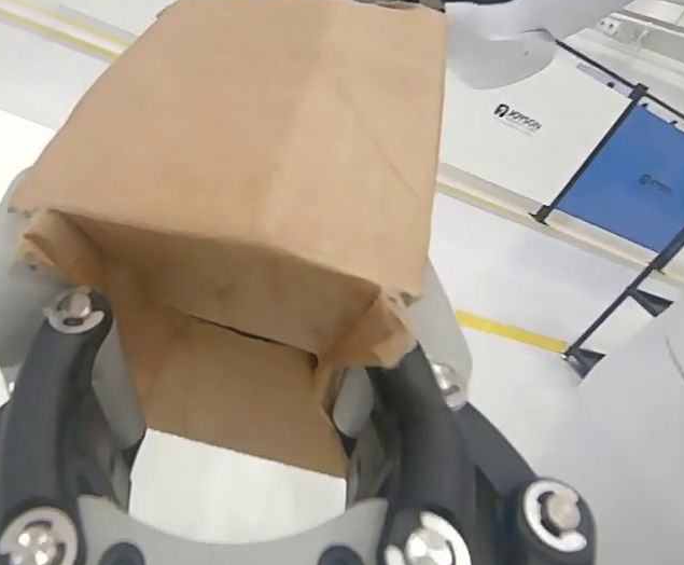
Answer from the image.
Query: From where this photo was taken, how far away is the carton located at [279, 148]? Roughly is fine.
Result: 9 cm
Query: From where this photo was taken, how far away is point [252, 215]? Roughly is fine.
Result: 8 cm
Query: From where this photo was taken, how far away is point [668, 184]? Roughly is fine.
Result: 431 cm
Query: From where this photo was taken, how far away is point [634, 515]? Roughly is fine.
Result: 39 cm
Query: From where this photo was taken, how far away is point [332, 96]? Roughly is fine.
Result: 10 cm
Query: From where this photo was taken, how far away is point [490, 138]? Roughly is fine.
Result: 383 cm
